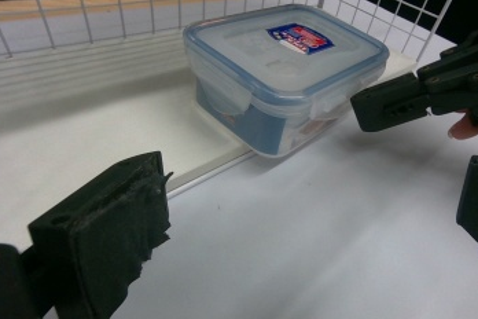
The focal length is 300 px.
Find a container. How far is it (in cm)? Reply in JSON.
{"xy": [286, 74], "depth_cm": 16.3}
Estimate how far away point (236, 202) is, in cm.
17.5
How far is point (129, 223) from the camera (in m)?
0.07
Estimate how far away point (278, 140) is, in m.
0.17
